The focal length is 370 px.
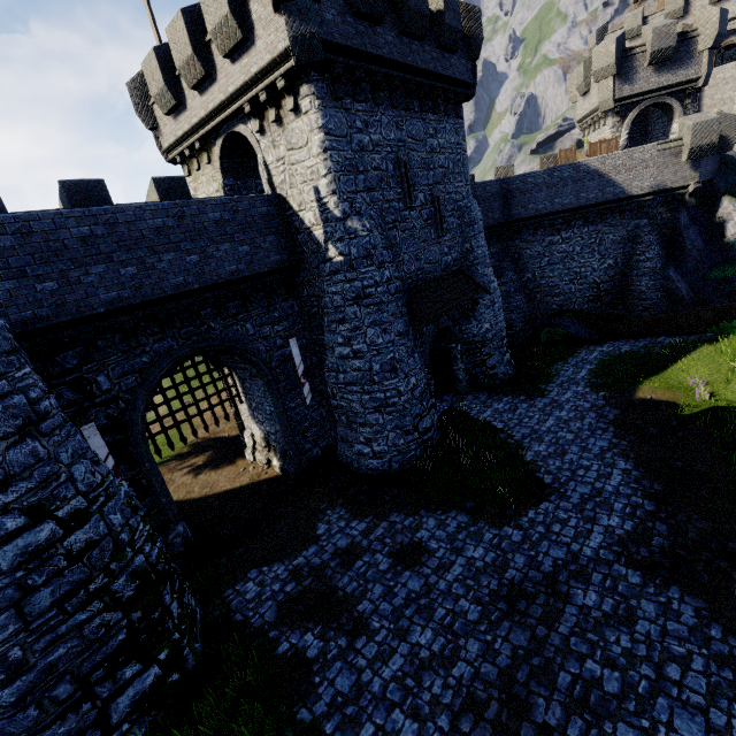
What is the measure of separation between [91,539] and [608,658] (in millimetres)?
10528

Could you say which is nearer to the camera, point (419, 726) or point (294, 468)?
point (419, 726)

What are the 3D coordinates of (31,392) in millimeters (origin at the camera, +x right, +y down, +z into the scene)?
(-6513, 479, 7125)

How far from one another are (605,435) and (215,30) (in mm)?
19248

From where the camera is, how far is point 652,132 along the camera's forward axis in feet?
87.9

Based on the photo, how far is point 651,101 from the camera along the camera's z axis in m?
23.7

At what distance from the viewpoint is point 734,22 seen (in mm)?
31656

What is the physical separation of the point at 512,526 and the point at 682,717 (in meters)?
5.07

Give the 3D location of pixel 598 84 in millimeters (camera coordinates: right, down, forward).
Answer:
(15253, -18752, 24344)

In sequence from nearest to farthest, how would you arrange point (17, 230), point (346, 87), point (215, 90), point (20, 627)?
point (20, 627)
point (17, 230)
point (346, 87)
point (215, 90)

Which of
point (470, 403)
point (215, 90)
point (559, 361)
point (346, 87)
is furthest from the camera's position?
point (559, 361)

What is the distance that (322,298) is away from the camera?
14.6 metres

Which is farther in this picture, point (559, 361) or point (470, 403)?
point (559, 361)

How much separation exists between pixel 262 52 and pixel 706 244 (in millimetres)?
26229

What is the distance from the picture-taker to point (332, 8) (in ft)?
35.5

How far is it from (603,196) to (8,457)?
28.7 m

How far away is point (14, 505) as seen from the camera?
657cm

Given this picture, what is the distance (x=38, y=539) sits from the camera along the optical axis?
6680mm

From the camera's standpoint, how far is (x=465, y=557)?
408 inches

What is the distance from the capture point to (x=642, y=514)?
10.4 meters

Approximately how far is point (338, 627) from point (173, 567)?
467 cm

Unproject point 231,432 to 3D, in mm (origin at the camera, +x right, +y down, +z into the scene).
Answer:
(-8112, 3868, 21906)

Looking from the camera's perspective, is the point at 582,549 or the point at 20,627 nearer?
the point at 20,627
